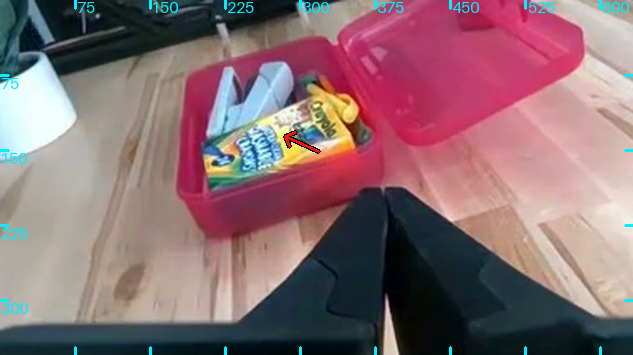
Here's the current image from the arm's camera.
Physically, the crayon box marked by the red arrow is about 0.092m in length.
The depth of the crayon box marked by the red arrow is 0.352m.
